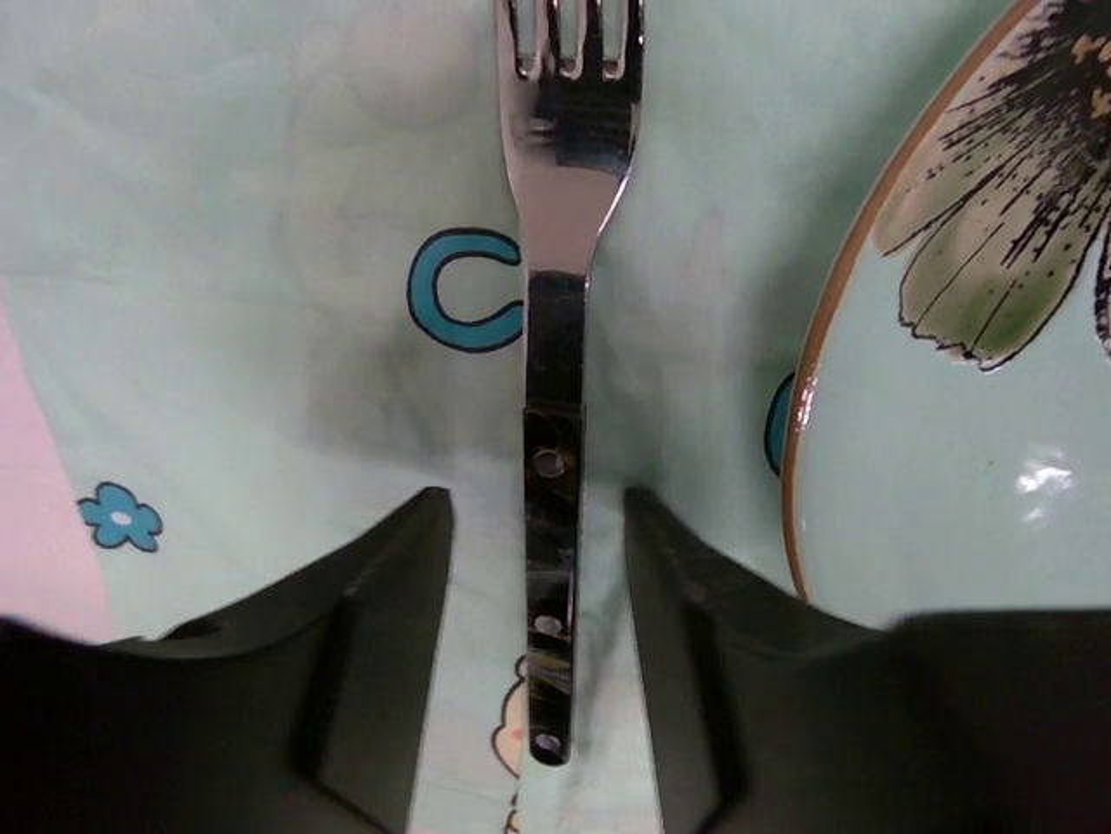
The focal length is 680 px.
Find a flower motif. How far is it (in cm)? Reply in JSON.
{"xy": [117, 520], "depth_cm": 19.1}
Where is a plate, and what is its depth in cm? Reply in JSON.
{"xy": [946, 464], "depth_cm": 12.4}
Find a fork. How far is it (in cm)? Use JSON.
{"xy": [568, 105], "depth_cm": 11.0}
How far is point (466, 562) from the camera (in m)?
0.167
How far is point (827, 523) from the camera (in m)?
0.132
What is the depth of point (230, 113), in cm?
12.6
